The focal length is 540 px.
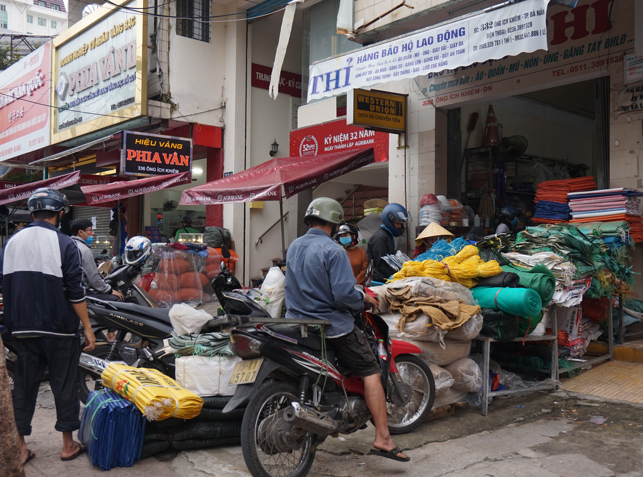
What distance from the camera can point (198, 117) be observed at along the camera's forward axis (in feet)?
42.6

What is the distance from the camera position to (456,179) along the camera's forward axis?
9336 millimetres

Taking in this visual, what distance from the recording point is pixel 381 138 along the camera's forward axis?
9586mm

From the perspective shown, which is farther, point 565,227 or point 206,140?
point 206,140

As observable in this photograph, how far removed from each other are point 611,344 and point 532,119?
664cm

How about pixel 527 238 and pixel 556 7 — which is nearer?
pixel 527 238

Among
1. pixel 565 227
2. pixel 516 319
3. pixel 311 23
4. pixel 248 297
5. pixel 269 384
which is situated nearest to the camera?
pixel 269 384

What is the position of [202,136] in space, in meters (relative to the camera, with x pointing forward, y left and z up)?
(13.08, 2.90, 2.49)

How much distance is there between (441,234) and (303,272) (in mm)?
3705

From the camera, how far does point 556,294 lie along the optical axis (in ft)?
17.5

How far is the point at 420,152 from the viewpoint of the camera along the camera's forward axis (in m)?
8.82

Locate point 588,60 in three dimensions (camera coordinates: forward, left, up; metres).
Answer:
(6.90, -3.43, 2.29)

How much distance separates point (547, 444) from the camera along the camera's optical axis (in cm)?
420

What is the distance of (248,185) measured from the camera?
739cm

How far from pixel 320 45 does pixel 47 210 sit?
7.96 m

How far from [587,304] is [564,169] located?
216 inches

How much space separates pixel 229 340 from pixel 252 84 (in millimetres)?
10411

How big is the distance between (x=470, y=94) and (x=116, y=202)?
34.7 ft

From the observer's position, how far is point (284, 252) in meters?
8.69

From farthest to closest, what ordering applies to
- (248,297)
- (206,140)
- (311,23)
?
1. (206,140)
2. (311,23)
3. (248,297)

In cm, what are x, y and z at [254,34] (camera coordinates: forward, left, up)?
(1346, 168, 512)

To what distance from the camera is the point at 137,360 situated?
16.3 feet
